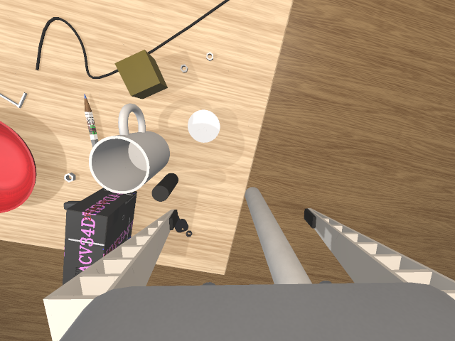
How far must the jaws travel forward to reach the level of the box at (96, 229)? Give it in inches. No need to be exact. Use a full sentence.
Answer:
The approach-axis offset between the TCP and the box at (96, 229) is 3 inches.
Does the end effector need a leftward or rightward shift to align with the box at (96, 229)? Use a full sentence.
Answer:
To line up with the box at (96, 229), the gripper must shift left.
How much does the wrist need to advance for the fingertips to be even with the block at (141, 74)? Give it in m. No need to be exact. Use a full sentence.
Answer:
In the pointing direction, the distance still to close between the jaws and the block at (141, 74) is 0.14 meters.
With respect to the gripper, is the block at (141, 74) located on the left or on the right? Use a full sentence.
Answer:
To bring the tool in line with the block at (141, 74), nudge it left.
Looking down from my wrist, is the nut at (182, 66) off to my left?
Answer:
Yes.
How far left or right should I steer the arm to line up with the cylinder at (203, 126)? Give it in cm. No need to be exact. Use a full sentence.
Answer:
The side-to-side move that centers the gripper on the cylinder at (203, 126) is 4 centimeters to the left.
